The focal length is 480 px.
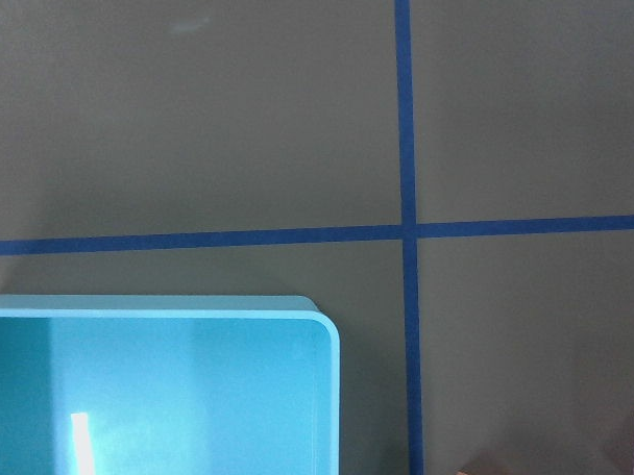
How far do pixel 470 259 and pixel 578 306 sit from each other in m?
0.083

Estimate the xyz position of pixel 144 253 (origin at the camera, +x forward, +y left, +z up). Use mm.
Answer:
(330, 118, -11)

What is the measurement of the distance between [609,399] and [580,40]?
0.251 meters

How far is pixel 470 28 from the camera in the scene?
0.327 m

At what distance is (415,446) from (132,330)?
21.3 centimetres

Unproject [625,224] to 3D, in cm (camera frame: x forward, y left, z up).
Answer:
(33.5, -21.3, 0.9)

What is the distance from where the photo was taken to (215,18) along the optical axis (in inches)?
12.74

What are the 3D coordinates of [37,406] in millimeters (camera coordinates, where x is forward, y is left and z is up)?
(324, 190, -115)

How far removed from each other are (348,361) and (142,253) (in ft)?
0.528

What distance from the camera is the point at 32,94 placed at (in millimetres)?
323

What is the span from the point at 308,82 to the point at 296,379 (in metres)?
0.201

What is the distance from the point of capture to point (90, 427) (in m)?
0.326

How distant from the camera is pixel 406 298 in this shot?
33.6 centimetres

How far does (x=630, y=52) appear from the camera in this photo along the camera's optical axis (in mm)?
329

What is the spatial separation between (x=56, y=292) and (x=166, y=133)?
0.132m

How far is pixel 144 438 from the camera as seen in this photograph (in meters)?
0.327

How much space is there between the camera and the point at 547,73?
329 mm

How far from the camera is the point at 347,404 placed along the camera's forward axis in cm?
33.9
